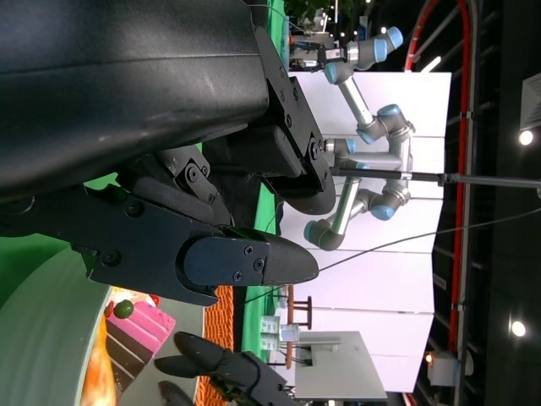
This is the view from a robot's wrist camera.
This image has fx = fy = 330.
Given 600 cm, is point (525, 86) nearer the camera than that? Yes.
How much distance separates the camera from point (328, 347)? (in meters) 1.608
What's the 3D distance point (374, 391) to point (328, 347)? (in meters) 0.327
